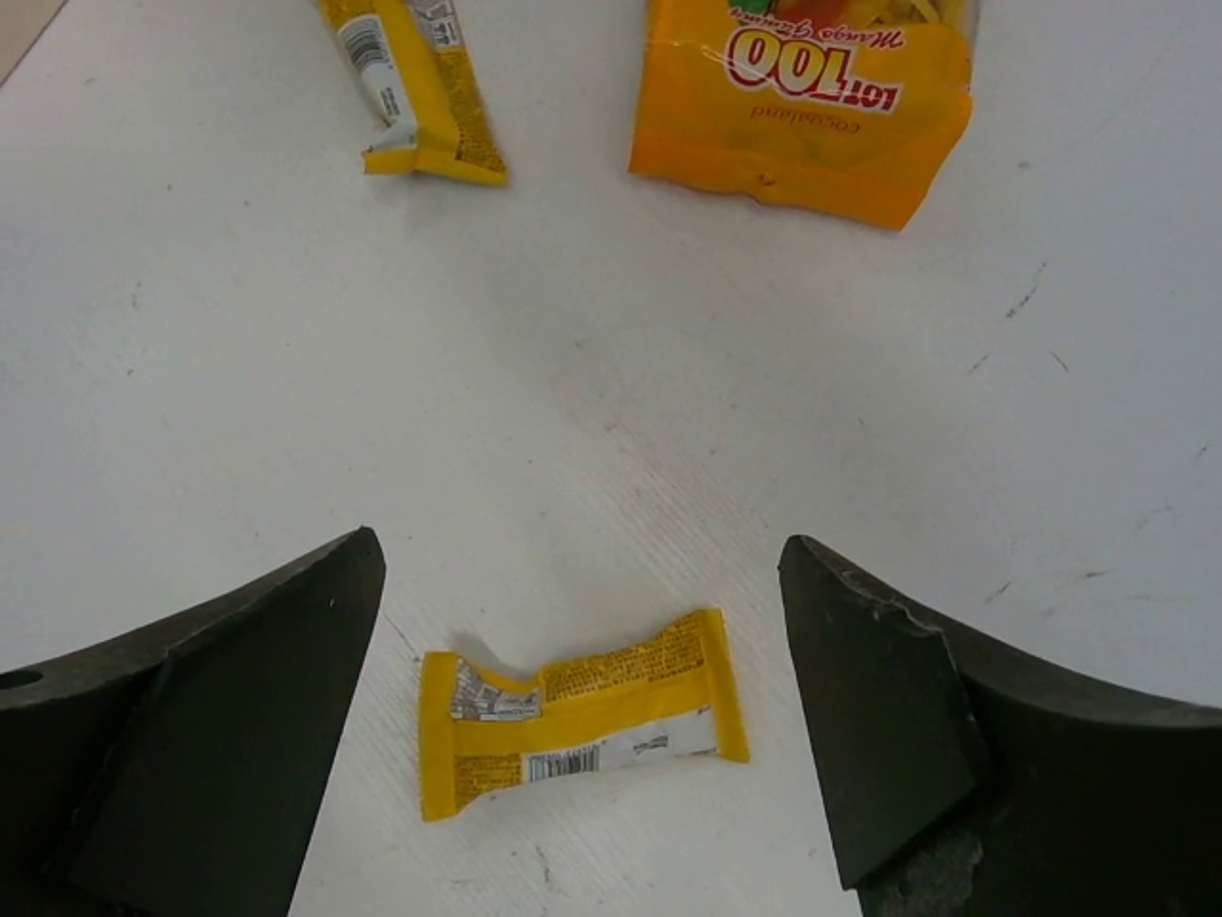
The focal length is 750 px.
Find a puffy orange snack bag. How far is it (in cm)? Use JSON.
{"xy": [829, 106], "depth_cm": 28.7}
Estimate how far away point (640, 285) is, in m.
0.34
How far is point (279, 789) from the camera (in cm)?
10.5
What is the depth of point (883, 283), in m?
0.35
